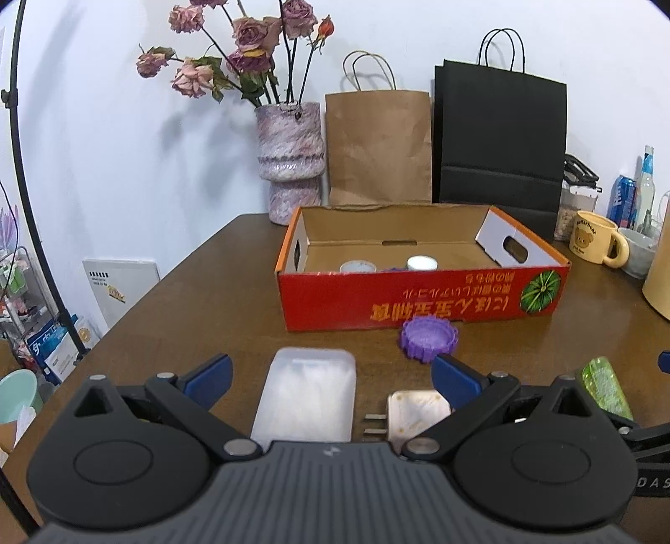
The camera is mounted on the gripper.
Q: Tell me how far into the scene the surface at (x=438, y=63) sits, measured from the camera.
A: 501mm
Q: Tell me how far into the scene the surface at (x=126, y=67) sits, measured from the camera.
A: 571mm
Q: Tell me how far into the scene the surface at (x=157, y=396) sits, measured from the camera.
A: 76mm
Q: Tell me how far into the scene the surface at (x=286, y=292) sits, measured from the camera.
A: 295mm
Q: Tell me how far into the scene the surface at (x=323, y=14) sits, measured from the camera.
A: 481mm
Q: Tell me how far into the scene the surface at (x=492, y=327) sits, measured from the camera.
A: 310mm
